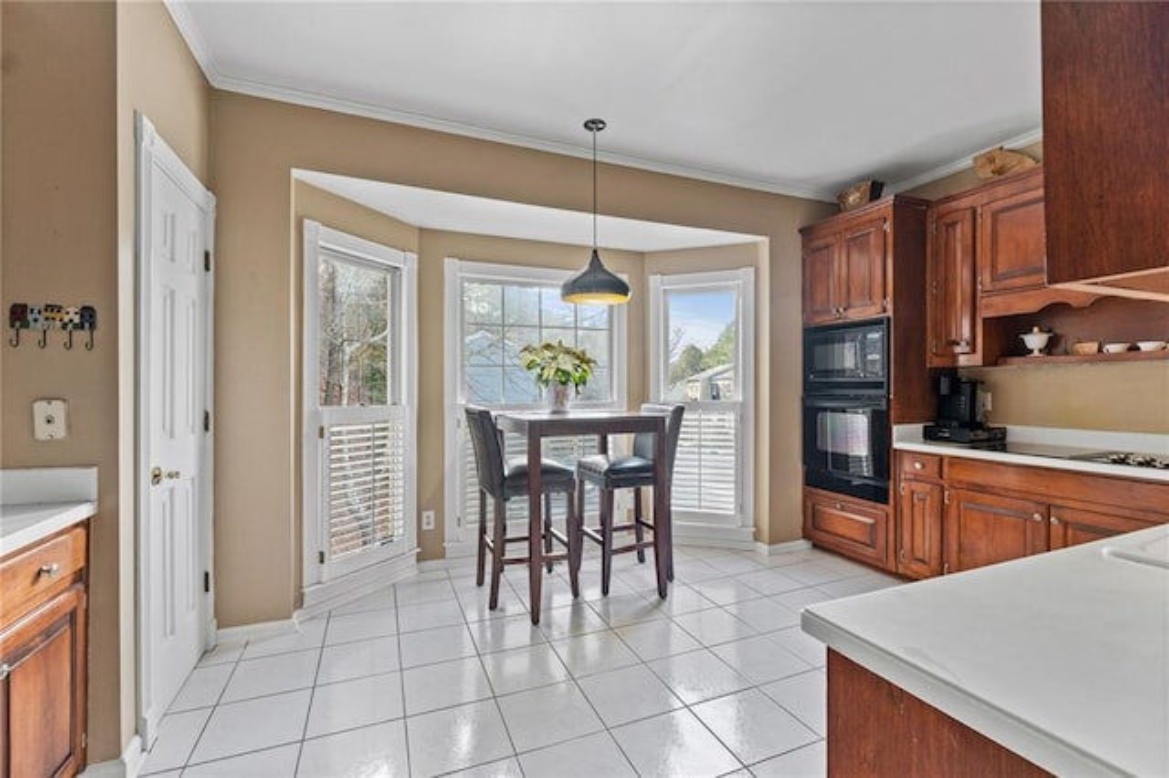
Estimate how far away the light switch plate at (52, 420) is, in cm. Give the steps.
Opposite edges: (50, 398), (50, 441)
True span ≈ 12.9 cm
Span in pixels = 441 - 398 = 43 px
Focal length ≈ 560 px
Distance from the camera = focal length * true span / span in pixels = 560 * 12.9 / 43 = 168.0 cm
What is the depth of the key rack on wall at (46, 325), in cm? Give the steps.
Opposite edges: (7, 323), (97, 326)
True span ≈ 27.3 cm
Span in pixels = sqrt((97 - 7)^2 + (326 - 323)^2) = 90 px
Distance from the camera = focal length * true span / span in pixels = 560 * 27.3 / 90 = 169.9 cm
